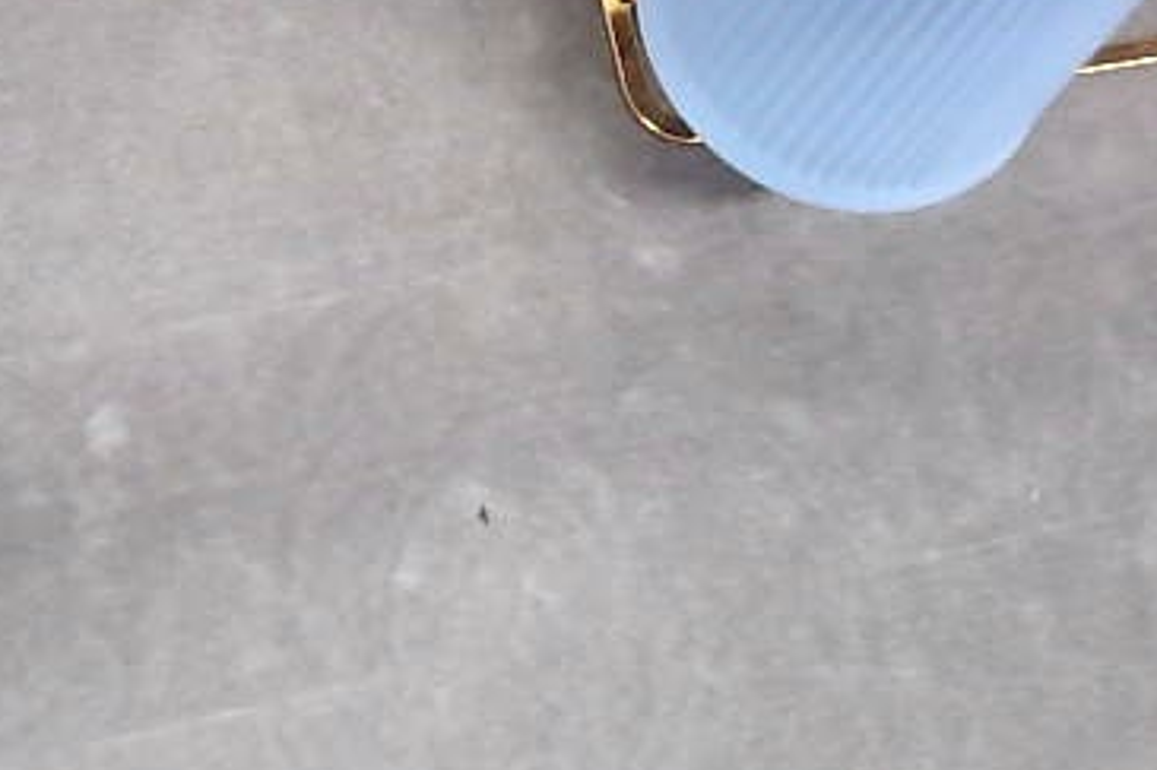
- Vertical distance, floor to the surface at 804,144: 5.7 centimetres
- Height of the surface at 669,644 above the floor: 0.0 centimetres
